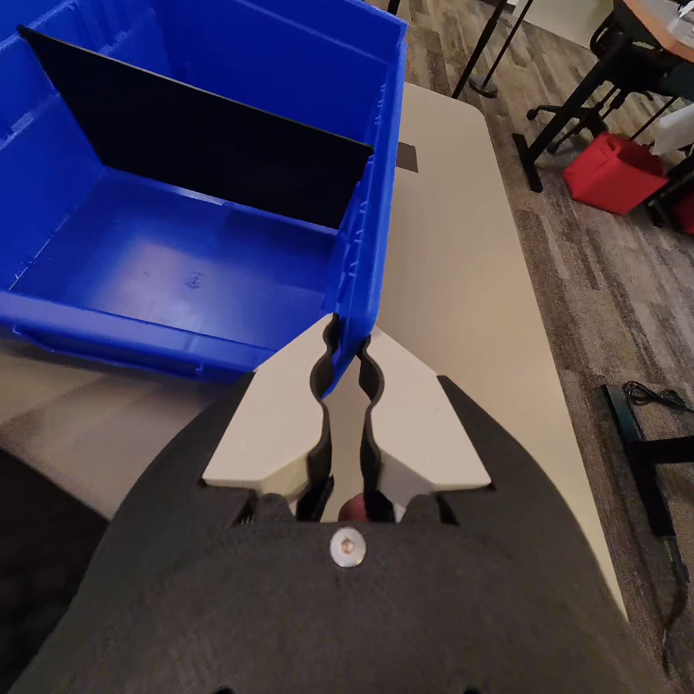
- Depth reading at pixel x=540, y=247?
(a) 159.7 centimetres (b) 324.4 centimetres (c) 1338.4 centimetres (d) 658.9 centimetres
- (a)
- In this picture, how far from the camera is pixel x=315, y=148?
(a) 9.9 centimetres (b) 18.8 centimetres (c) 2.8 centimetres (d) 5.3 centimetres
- (b)
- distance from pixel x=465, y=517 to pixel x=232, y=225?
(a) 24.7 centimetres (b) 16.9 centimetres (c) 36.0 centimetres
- (a)
